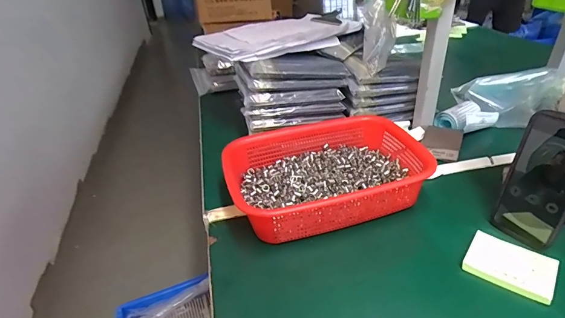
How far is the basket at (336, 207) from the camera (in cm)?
53.0
